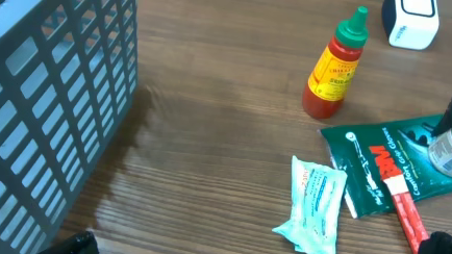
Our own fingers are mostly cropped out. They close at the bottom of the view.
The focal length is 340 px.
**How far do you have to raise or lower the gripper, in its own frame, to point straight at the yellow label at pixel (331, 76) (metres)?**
Go 0.066 metres down.

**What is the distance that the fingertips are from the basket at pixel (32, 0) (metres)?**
My estimate: 0.191 metres.

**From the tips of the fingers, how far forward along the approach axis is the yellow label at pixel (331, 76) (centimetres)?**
Approximately 37.7 centimetres.

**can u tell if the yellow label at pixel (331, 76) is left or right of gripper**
Going by the photo, right.

